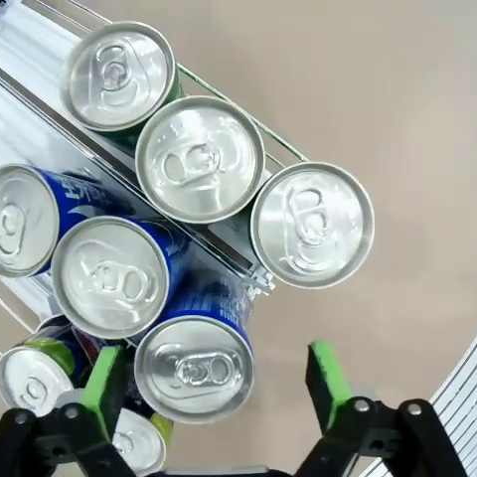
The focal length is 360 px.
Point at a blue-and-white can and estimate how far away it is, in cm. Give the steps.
Position in the image: (194, 373)
Edge pixels: (139, 346), (249, 346)
Span in pixels = 249 − 139 = 110 px
Actual span ≈ 4.6 cm
Distance = focal length × actual span ÷ span in pixels = 360 × 4.6 ÷ 110 = 15.1 cm
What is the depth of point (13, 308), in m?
0.290
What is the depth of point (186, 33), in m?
0.269
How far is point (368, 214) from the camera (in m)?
0.142
